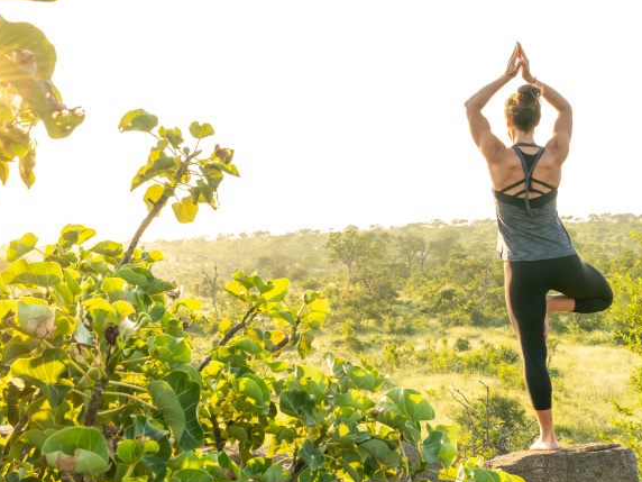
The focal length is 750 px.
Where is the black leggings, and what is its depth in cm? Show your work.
Pixel: (535, 309)
Opposite edges: (532, 407), (566, 255)
Size in the image = sqrt((566 - 532)^2 + (407 - 255)^2) = 156 px
Real size: about 71.2 cm
Distance = focal length * real size / size in the image = 750 * 71.2 / 156 = 342.3 cm
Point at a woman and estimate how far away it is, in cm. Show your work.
Pixel: (533, 227)
Opposite edges: (516, 45), (557, 446)
Size in the image = sqrt((557 - 516)^2 + (446 - 45)^2) = 403 px
Real size: about 185.2 cm
Distance = focal length * real size / size in the image = 750 * 185.2 / 403 = 344.7 cm
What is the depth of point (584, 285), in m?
3.470
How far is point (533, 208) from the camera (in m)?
3.435
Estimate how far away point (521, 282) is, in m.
3.451
